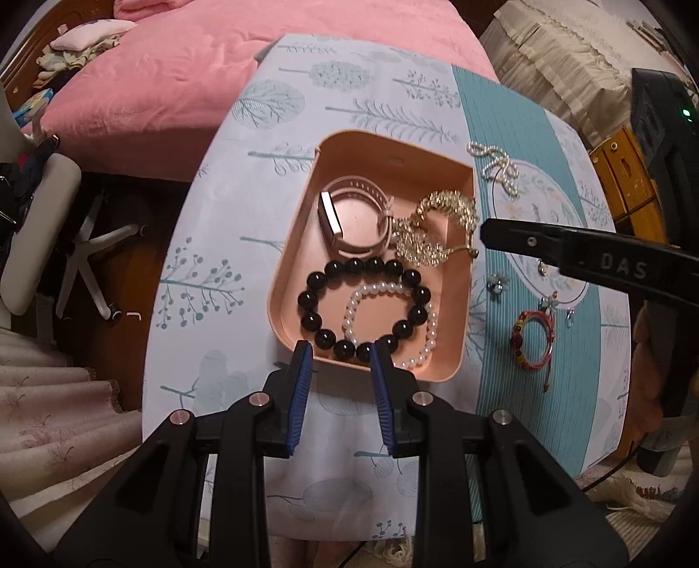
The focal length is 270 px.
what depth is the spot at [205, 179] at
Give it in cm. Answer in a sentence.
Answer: The spot at [205, 179] lies at roughly 22.2 centimetres from the camera.
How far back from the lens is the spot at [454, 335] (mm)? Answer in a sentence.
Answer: From where the picture was taken, the spot at [454, 335] is about 175 millimetres away.
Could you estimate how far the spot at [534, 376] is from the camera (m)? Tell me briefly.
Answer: The spot at [534, 376] sits 0.207 metres from the camera.
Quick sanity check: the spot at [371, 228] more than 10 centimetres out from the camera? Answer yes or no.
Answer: yes
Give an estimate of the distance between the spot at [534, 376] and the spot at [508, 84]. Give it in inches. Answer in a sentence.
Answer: A straight line from the spot at [534, 376] to the spot at [508, 84] would be 68.1 inches long.
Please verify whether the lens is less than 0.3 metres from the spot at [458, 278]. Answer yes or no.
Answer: yes
